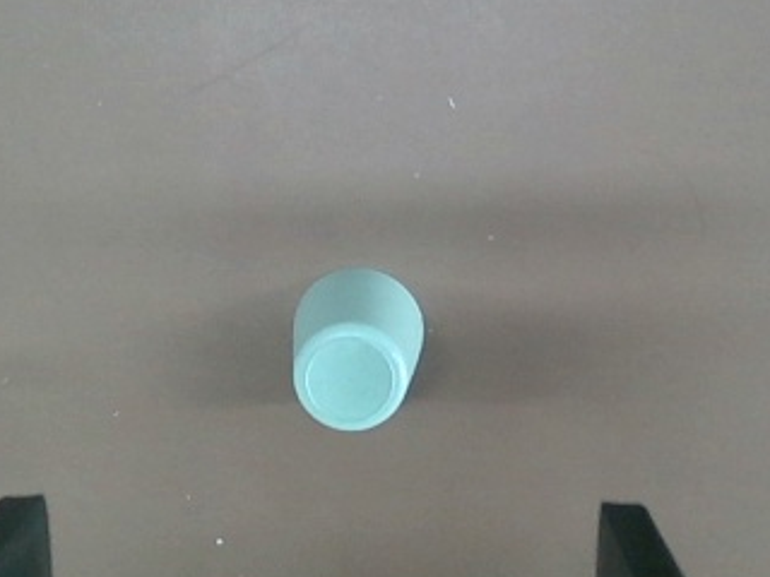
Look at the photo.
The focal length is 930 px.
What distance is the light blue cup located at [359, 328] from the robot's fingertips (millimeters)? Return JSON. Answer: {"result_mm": 289}
